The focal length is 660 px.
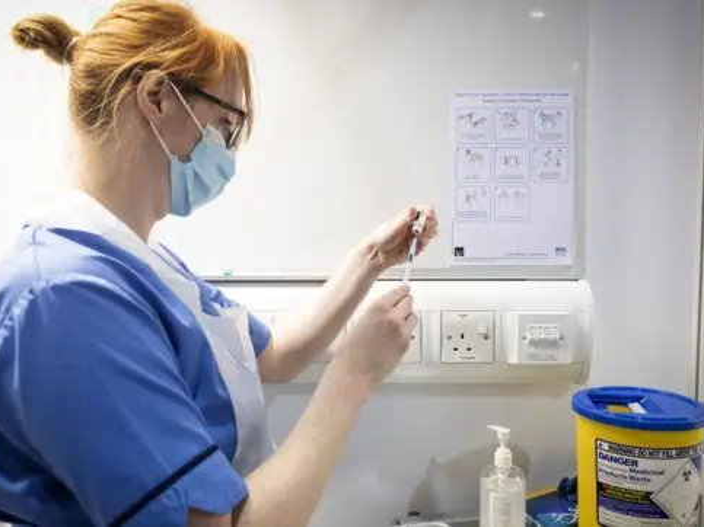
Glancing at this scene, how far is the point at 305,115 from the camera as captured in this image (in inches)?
48.8

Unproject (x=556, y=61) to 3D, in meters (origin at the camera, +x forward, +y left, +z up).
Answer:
(1.24, -0.37, 0.37)

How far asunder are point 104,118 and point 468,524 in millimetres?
946

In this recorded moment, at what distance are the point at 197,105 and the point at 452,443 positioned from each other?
812 mm

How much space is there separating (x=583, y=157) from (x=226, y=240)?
2.25 ft

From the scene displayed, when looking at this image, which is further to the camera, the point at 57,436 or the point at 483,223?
the point at 483,223

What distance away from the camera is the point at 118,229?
2.55 feet

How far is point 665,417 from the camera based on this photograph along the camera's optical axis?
0.98 meters

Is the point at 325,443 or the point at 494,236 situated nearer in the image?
the point at 325,443

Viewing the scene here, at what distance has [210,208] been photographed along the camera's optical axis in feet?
4.08

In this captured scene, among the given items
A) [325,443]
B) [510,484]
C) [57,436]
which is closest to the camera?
[57,436]

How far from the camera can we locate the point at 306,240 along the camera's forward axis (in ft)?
4.13

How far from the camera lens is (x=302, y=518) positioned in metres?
0.74

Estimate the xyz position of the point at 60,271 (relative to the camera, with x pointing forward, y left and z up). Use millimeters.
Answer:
(654, 295, -8)

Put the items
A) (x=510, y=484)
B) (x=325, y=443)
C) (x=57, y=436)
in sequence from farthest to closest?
(x=510, y=484), (x=325, y=443), (x=57, y=436)

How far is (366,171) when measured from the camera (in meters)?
1.25

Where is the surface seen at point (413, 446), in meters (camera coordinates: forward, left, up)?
(1.29, -0.12, -0.35)

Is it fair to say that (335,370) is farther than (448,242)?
No

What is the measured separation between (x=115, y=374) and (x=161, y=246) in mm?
378

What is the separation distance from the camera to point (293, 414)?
1271mm

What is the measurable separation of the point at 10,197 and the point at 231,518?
87cm

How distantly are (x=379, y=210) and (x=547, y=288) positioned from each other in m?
0.34

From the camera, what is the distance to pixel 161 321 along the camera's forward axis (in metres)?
0.74
